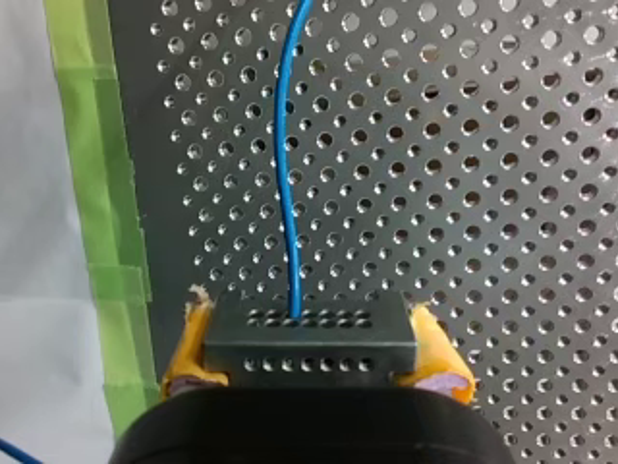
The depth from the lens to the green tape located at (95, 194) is 37 centimetres.
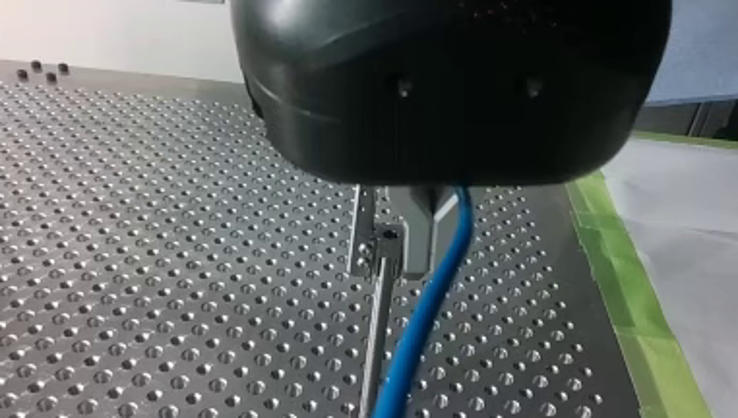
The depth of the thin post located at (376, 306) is 25 centimetres.
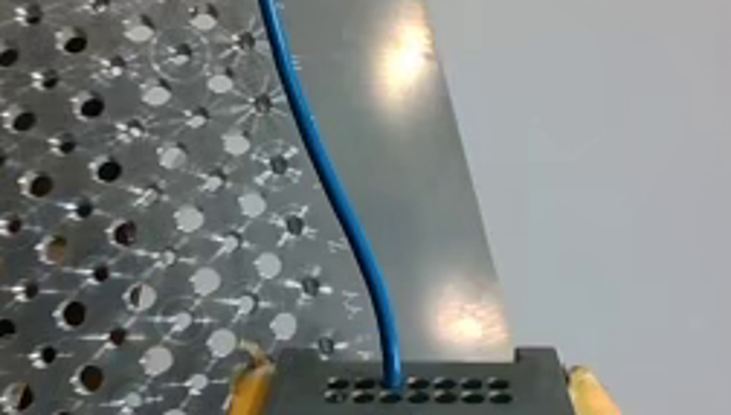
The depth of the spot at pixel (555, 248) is 31 centimetres.
